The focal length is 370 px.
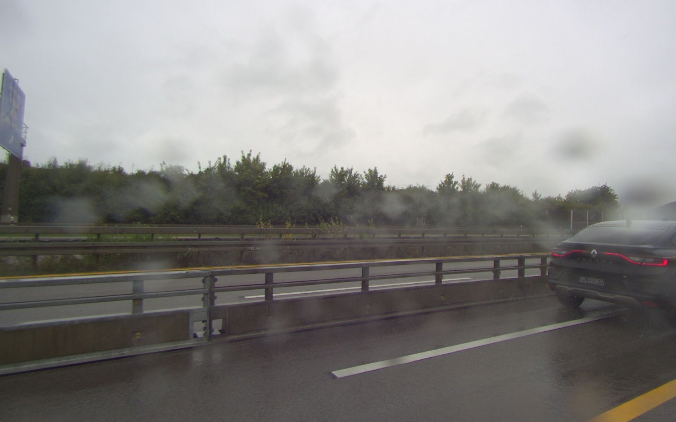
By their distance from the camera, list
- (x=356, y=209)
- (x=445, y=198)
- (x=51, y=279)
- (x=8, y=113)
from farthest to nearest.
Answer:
1. (x=445, y=198)
2. (x=356, y=209)
3. (x=8, y=113)
4. (x=51, y=279)

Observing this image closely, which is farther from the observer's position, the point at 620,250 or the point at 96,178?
the point at 96,178

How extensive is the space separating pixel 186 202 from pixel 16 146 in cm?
1191

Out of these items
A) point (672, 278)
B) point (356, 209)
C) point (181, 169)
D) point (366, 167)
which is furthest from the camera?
point (366, 167)

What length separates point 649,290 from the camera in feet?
15.2

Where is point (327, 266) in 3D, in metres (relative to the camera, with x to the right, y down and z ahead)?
(-0.31, 1.55, 10.73)

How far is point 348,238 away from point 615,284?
972cm

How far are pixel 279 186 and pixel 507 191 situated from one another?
38.7 meters

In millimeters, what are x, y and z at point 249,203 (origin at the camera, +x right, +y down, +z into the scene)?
(-9057, -789, 38016)

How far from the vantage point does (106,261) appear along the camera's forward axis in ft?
34.5

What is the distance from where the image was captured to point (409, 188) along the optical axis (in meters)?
49.8

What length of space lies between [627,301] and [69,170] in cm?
3838

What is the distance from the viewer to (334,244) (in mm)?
13637

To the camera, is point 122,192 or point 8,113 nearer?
point 8,113

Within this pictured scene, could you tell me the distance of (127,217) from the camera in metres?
32.5

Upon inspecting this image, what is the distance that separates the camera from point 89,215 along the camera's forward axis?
31195 millimetres

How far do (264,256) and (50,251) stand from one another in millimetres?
5813

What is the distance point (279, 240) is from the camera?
41.3 feet

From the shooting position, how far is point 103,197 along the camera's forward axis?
31.3 meters

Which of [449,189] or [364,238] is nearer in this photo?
[364,238]

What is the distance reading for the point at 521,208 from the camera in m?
58.7

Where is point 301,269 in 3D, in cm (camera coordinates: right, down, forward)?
(-98, 152, 988)

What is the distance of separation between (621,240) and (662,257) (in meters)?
0.47
